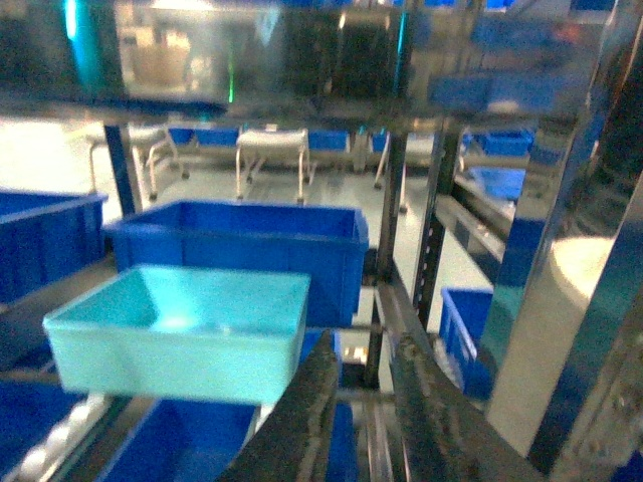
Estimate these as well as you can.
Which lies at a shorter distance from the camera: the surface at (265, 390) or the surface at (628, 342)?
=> the surface at (628, 342)
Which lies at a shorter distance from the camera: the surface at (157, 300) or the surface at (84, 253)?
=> the surface at (157, 300)
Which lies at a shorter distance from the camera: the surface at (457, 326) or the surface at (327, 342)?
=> the surface at (327, 342)
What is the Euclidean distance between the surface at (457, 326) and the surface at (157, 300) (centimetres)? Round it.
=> approx. 79 cm
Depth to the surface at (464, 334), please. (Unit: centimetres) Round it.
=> approx. 107 cm
